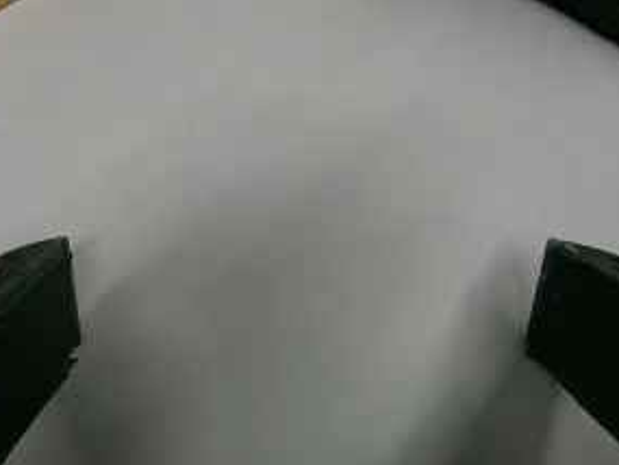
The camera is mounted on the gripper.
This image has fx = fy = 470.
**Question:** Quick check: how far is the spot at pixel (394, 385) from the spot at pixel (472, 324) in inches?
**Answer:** 0.9 inches

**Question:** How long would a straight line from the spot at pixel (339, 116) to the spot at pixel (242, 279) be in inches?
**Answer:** 2.1 inches

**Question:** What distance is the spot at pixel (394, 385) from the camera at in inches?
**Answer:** 4.0 inches

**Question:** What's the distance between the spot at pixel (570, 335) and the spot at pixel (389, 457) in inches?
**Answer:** 1.6 inches

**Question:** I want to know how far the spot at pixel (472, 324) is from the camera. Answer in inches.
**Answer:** 4.3 inches

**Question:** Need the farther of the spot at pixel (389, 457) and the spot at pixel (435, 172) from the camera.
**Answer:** the spot at pixel (435, 172)

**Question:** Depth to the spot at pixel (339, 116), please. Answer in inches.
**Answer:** 5.1 inches

